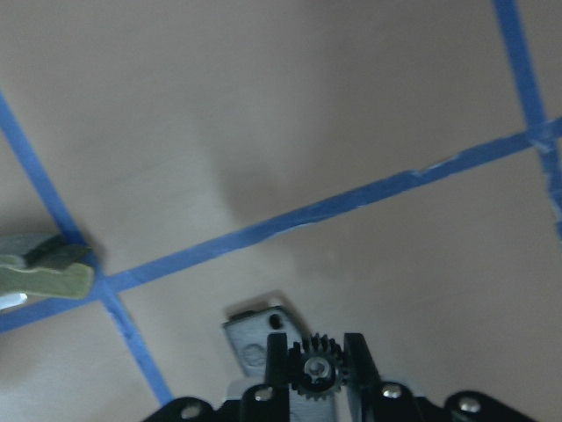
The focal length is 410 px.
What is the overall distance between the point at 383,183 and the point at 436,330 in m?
0.089

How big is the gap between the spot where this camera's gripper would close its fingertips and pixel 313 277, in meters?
0.061

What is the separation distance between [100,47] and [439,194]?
177 millimetres

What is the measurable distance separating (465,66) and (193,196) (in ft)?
0.473

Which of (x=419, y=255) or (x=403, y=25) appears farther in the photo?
(x=419, y=255)

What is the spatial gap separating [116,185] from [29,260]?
52 mm

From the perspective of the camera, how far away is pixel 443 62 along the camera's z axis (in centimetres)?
18.8

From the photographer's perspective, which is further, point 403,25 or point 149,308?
point 149,308

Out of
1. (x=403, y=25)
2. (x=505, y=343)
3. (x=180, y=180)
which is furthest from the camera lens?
(x=505, y=343)

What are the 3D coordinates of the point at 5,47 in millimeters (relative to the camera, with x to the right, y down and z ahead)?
(-129, -77, 189)

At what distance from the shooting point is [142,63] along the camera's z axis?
0.623 feet

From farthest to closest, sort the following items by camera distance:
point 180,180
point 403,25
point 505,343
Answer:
point 505,343
point 180,180
point 403,25

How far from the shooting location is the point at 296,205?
0.207m

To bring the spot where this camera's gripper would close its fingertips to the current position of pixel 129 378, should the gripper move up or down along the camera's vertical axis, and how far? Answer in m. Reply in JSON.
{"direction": "down", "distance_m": 0.038}

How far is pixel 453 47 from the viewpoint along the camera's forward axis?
186 millimetres

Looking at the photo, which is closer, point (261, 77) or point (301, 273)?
point (261, 77)

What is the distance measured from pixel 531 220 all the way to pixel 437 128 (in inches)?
2.73

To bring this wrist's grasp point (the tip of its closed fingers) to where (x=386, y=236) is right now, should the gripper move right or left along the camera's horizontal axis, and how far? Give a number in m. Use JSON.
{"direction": "right", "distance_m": 0.041}

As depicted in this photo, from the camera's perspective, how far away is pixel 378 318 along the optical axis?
0.223 meters

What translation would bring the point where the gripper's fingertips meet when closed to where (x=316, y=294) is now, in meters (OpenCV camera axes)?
(0.005, -0.014, 0.059)

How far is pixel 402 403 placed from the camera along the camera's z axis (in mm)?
108

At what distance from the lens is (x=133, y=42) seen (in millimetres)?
188

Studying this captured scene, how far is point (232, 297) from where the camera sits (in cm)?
22.1

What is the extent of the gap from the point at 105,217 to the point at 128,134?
1.77 inches

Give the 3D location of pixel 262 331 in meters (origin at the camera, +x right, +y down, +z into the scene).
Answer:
(-0.011, 0.063, 0.216)

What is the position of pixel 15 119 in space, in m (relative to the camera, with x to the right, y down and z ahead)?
(-0.130, -0.045, 0.197)

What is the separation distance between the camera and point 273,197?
0.675 feet
